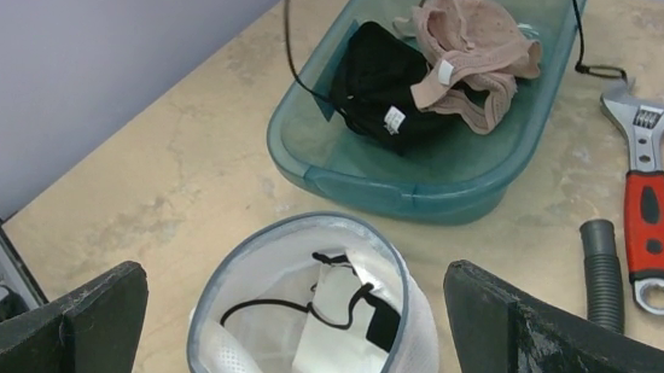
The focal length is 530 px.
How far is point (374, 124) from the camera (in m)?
0.502
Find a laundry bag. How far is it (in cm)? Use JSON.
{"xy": [314, 350], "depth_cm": 43.5}
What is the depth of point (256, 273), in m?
0.387
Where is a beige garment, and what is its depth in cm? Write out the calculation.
Position in the image: (477, 48)
Opposite edges: (412, 17), (511, 99)
Span in pixels = sqrt((511 - 412)**2 + (99 - 17)**2) = 129 px
Physical span ~ 13.1 cm
Distance from the camera = focal length * physical span / span in pixels = 530 * 13.1 / 129 = 53.8 cm
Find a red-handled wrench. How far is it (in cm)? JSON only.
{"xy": [641, 117], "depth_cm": 47.6}
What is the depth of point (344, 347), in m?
0.422
